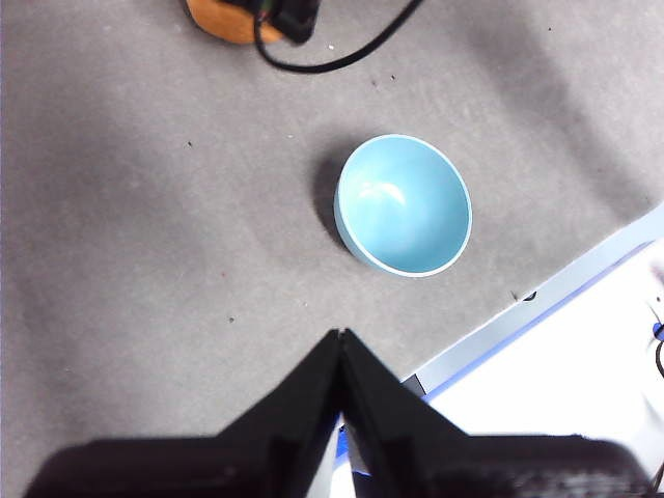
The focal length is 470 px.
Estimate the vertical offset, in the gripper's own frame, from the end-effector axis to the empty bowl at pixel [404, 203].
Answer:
0.040 m down
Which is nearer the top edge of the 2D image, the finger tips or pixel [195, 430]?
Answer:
the finger tips
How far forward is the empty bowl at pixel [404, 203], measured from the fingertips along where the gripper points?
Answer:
0.312 m
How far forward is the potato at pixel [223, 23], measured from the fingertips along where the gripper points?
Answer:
0.321 m
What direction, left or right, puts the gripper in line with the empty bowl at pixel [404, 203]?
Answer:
right
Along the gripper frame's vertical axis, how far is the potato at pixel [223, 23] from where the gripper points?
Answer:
0.109 m up
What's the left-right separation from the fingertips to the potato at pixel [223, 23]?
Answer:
0.096 m to the left
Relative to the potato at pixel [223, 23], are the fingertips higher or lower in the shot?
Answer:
lower
